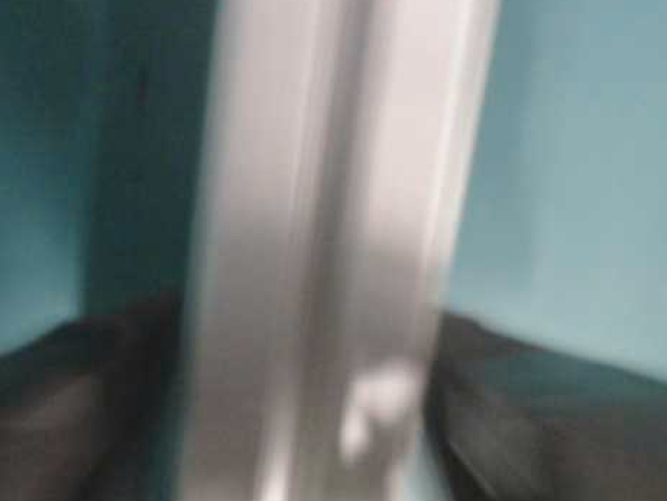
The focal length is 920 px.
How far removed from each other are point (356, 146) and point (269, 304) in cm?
2.2

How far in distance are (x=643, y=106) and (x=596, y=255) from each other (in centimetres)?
2.6

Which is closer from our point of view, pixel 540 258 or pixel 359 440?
pixel 359 440

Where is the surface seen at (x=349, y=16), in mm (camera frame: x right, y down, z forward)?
(2, -29, 113)

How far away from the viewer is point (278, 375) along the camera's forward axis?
0.383 ft

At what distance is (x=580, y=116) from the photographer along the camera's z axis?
15.2cm

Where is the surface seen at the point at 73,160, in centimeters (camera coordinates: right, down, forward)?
(-3.9, -1.4, 13.6)

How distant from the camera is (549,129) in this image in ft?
0.50

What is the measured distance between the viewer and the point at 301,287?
0.12 m

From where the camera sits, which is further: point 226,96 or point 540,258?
point 540,258

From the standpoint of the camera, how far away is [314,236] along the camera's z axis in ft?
0.39

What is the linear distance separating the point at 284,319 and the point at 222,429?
0.052 ft

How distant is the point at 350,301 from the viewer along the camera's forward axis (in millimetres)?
114

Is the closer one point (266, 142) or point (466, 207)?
point (266, 142)

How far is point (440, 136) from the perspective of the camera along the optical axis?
112mm

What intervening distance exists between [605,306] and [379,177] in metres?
0.07

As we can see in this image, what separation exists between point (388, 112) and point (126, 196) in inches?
1.84

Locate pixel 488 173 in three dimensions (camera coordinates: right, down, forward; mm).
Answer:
(25, -13, 152)

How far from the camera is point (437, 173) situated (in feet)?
0.37

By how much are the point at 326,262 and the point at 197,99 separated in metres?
0.03

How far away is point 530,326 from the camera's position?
0.16m
